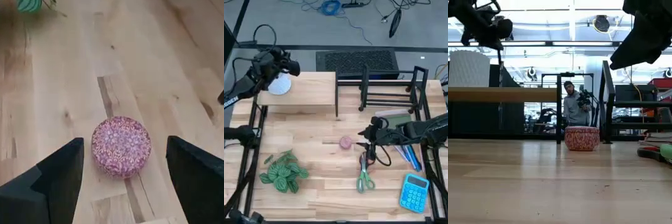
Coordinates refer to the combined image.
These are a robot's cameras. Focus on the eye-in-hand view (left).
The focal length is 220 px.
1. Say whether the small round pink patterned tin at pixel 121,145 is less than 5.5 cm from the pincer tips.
no
